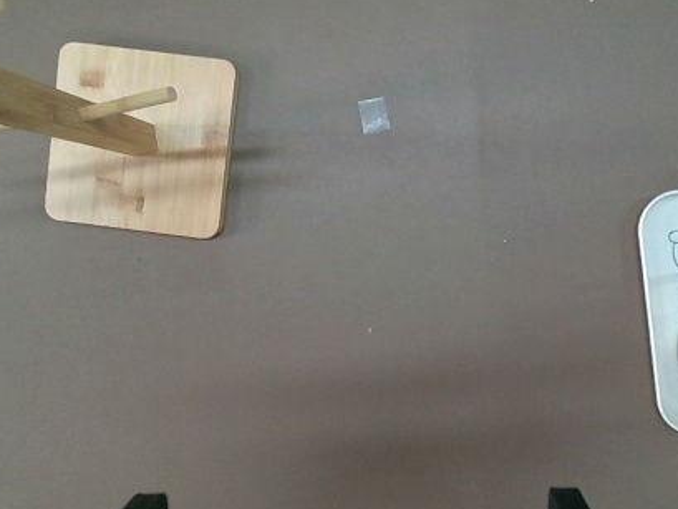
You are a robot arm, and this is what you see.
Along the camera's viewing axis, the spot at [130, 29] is 599 mm out.
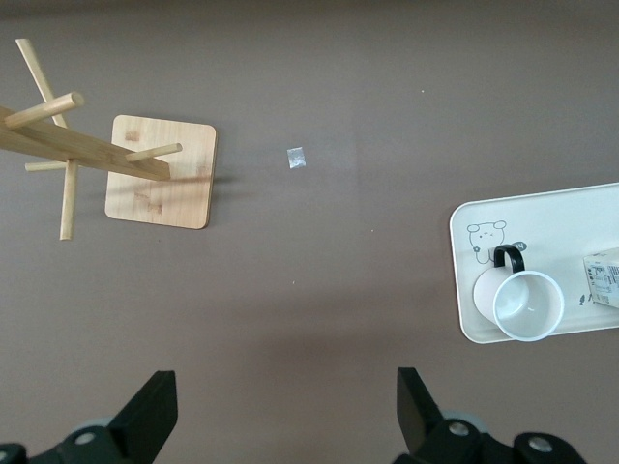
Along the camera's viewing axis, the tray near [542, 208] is 567 mm out.
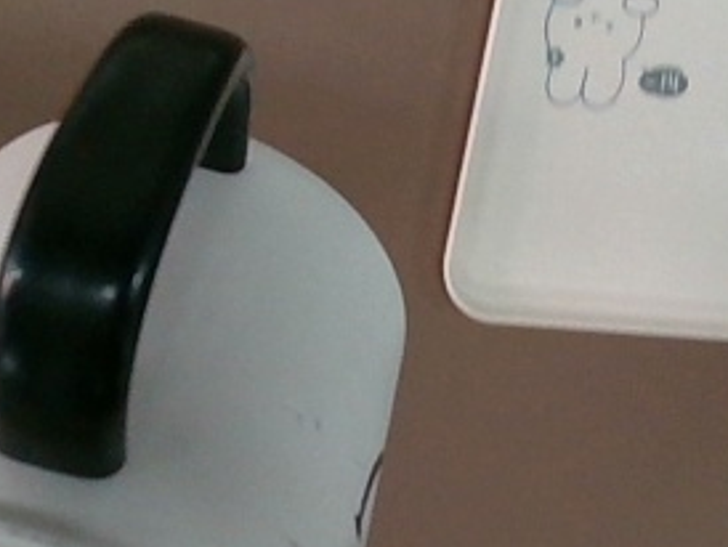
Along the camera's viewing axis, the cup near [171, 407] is 134 mm out.
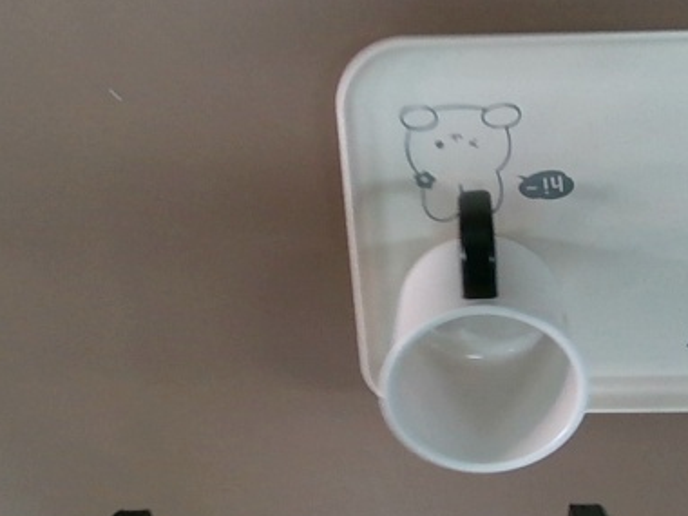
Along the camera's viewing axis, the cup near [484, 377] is 397 mm out.
